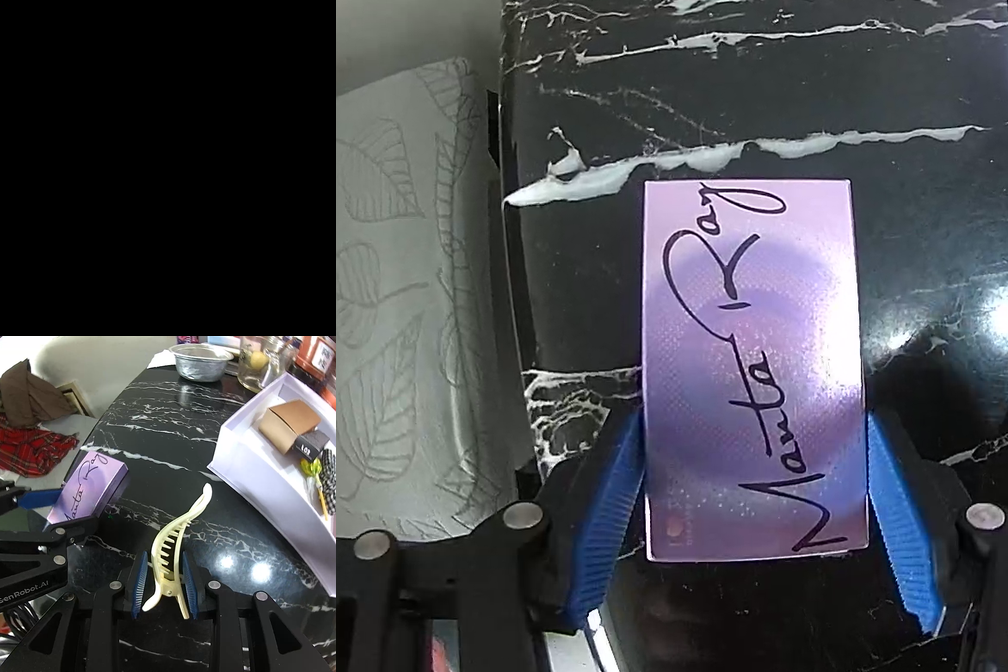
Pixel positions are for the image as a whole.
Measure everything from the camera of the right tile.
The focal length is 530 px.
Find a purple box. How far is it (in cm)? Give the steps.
Position in the image: (753, 366)
Endpoints: (642, 373), (861, 368)
Apparent size = sqrt((861 - 642)^2 + (373 - 368)^2) = 219 px
Real size ≈ 4.9 cm
Distance from the camera = focal length * real size / apparent size = 530 * 4.9 / 219 = 11.9 cm
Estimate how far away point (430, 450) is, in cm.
37.2
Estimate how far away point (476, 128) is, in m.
0.476
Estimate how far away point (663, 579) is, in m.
0.117
